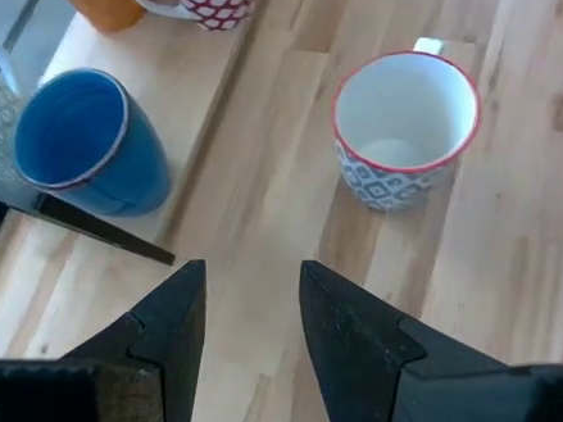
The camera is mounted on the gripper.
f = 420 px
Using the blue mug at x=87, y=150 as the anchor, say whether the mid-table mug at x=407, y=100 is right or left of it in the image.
Right
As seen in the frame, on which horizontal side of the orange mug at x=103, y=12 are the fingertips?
Right
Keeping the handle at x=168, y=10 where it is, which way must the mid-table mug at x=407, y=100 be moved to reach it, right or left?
Left
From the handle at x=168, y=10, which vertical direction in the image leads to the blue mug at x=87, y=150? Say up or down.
Down
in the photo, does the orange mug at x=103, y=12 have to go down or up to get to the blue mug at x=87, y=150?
Down
